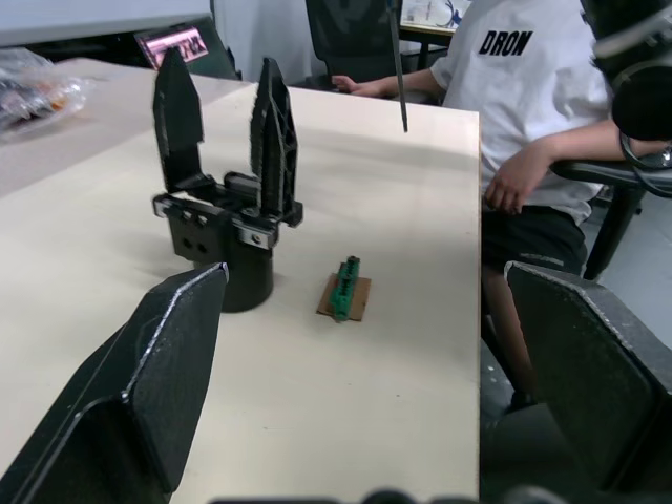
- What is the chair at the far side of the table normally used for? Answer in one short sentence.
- It is normally used for sitting on.
- Work out how far pixel (84, 371) is from the camera's viewpoint. Answer in mm.
- 60 millimeters.
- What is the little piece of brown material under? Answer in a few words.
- The small green object
- Let me check the distance from the person at (537, 117) to pixel (417, 216). Answer in mm.
- 626 millimeters.
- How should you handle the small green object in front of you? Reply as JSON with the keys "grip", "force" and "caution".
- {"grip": "close the jaws on its two long sides", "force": "gentle", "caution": "avoid bumping the black gripper standing nearby"}
